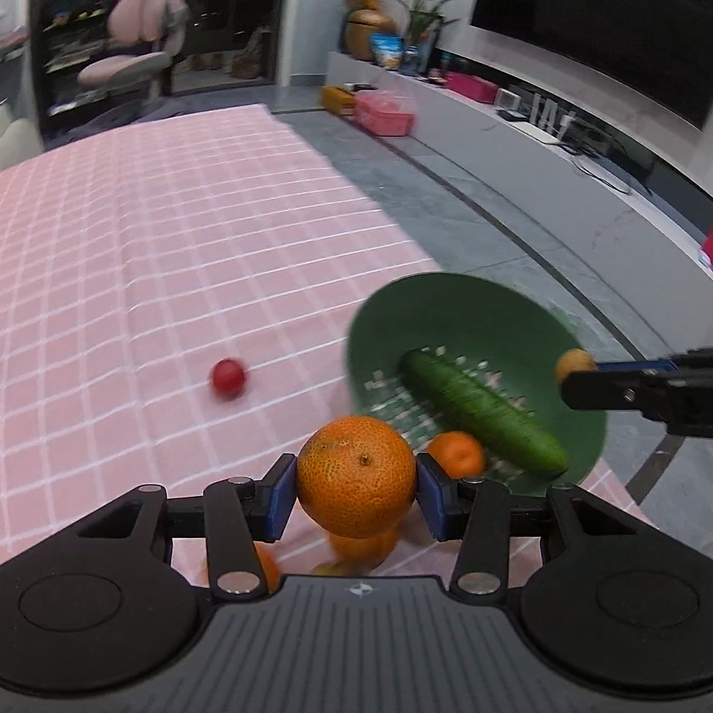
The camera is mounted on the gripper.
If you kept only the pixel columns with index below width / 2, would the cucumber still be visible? No
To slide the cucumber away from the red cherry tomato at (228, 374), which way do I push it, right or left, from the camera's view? Right
